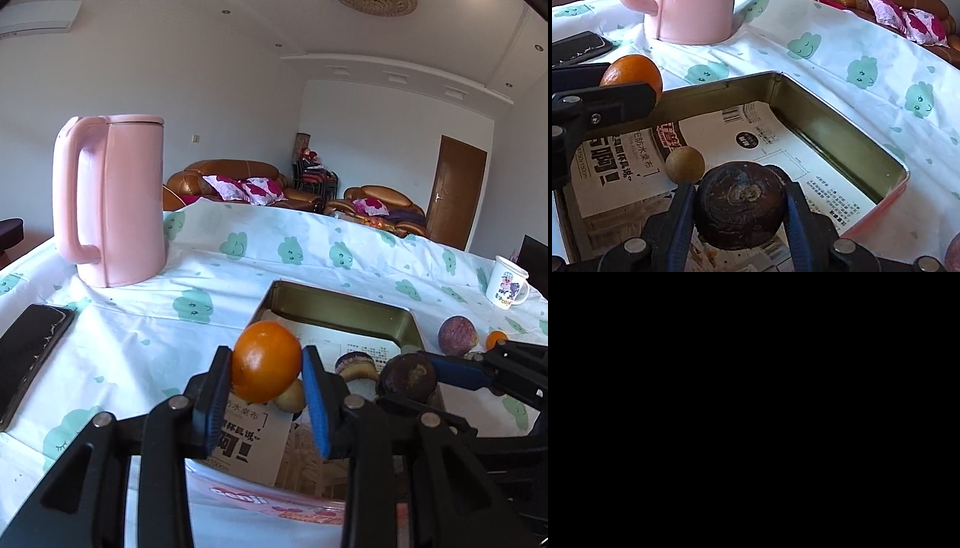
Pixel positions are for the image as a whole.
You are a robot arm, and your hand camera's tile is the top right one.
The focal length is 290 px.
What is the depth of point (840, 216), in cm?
18.4
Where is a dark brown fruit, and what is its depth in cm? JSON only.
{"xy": [739, 209], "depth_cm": 10.3}
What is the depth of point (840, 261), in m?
0.07
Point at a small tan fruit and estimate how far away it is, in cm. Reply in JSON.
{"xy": [684, 164], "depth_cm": 18.1}
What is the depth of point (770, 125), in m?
0.26
